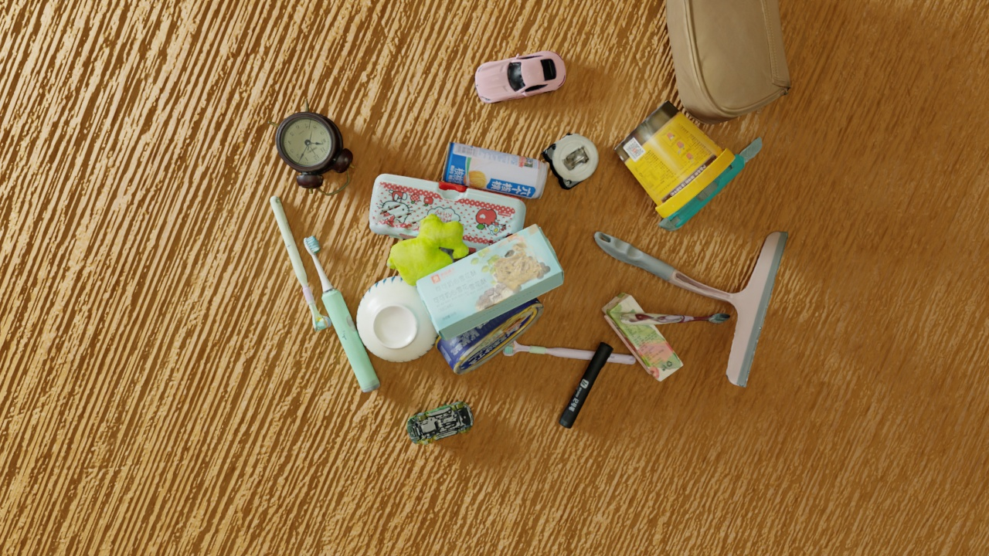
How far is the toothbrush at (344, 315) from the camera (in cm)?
95.4
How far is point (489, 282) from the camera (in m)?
0.867
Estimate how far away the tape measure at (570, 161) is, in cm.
95.5
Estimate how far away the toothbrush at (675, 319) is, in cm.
95.7
